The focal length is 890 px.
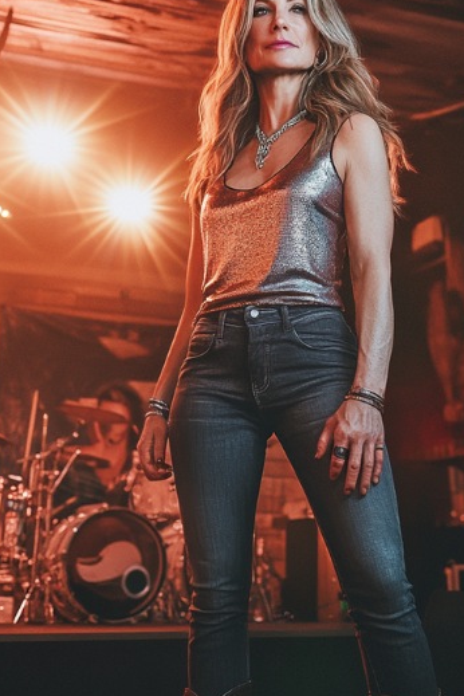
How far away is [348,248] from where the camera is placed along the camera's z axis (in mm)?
1657

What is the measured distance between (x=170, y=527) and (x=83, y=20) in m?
3.64

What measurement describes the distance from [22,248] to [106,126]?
2782mm

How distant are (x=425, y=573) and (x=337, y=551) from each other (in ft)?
11.2

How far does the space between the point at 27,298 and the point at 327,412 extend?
23.8 feet

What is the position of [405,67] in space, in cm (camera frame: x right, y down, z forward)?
(87, -139, 449)

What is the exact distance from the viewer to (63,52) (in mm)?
4666

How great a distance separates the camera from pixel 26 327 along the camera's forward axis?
815 cm

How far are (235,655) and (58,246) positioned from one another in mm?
6853

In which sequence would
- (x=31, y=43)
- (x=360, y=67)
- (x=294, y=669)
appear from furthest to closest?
(x=31, y=43) → (x=294, y=669) → (x=360, y=67)

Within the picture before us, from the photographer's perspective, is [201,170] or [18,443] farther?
[18,443]

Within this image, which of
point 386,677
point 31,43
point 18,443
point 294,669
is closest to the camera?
point 386,677

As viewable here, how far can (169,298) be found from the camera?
8.68 metres

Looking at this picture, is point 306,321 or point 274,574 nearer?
point 306,321

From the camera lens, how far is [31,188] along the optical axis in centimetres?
677

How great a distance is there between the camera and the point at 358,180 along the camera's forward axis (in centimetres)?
161

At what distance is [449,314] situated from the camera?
4285 mm

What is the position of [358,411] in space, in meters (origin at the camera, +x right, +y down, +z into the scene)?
(0.21, 0.10, 1.46)

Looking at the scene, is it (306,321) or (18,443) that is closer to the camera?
(306,321)

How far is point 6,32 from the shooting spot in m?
4.41

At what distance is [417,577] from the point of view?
4557 mm

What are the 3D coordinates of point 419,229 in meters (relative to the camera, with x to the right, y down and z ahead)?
(0.97, -0.61, 4.64)

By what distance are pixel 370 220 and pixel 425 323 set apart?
2938mm
